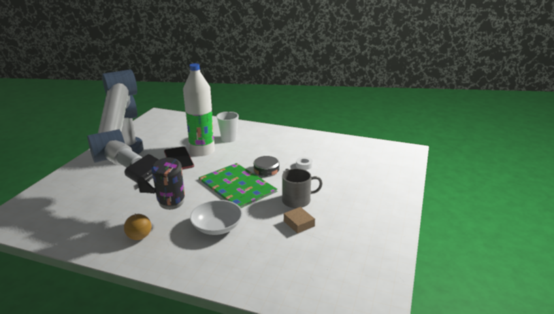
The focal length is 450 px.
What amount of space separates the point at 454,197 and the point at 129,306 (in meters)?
1.90

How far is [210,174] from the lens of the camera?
1.43 metres

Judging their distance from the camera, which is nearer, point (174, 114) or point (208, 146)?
point (208, 146)

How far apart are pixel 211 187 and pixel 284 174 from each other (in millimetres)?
233

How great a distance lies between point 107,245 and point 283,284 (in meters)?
0.47

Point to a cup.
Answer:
[228, 125]

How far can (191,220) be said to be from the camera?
1.17 metres

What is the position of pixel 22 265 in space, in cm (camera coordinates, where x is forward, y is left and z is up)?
(217.4, 123.1, -52.3)

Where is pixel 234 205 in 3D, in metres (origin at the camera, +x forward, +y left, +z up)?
(1.235, 0.118, -0.132)

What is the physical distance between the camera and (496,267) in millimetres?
2151

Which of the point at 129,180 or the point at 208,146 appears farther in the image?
the point at 208,146

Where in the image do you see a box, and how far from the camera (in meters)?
[299,220], 1.188 meters

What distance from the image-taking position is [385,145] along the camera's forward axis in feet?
5.35

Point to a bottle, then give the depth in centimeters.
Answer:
[198,113], 148.7 centimeters

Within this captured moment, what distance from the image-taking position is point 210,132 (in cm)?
154.0

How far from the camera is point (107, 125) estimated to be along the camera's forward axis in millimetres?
1289

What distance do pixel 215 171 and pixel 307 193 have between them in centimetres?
33.7

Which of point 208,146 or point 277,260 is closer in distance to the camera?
point 277,260

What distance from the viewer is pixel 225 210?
1.25 m

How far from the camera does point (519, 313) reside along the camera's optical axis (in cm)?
190.3

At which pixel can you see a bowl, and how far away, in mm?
(216, 216), 1240 mm
